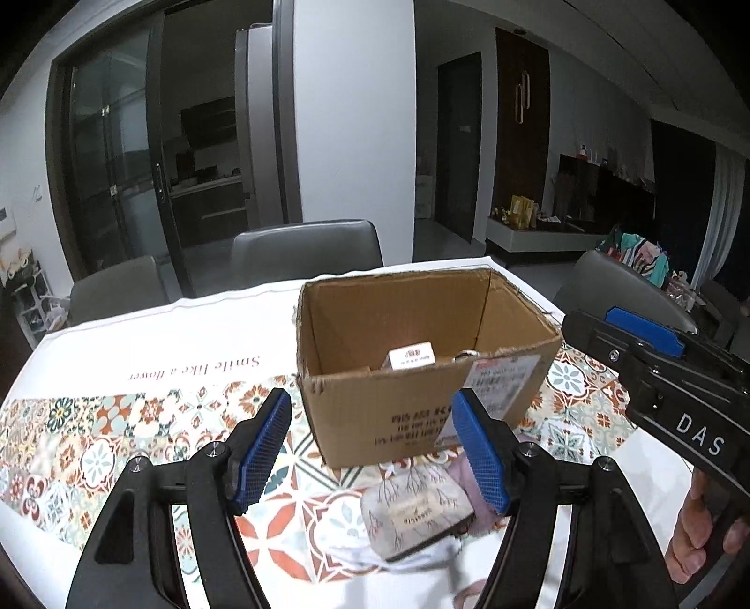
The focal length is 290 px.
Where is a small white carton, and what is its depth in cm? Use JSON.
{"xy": [412, 358], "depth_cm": 31.6}
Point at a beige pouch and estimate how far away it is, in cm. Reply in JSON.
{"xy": [416, 515], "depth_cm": 21.3}
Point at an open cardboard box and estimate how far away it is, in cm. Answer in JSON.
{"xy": [421, 408], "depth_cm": 22.8}
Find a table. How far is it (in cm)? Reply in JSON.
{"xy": [140, 337], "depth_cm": 46.8}
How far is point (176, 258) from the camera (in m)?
1.33
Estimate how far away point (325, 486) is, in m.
0.26
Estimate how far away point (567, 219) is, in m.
2.31
